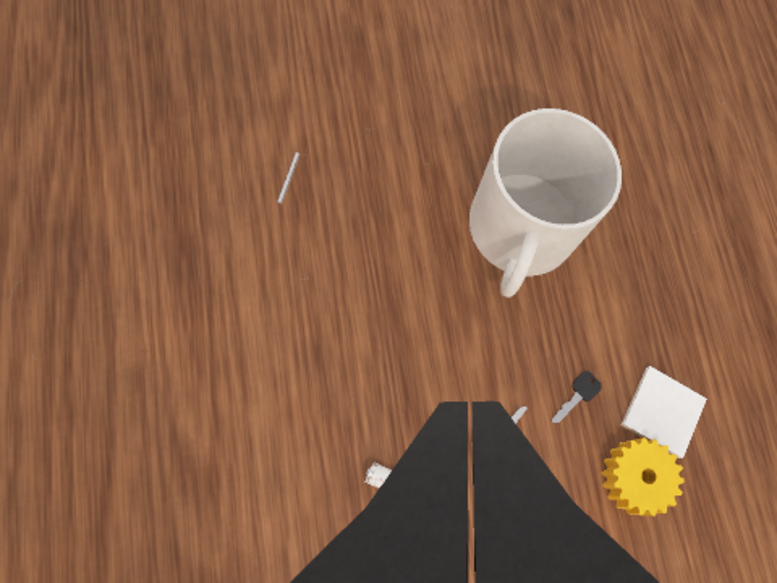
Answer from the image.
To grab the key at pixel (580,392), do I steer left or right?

right

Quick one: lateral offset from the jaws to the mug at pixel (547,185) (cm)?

right 6.7

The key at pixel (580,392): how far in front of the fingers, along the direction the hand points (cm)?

33.7

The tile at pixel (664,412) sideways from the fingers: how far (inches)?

right 5.9

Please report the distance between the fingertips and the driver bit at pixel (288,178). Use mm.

407

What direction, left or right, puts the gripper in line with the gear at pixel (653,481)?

right

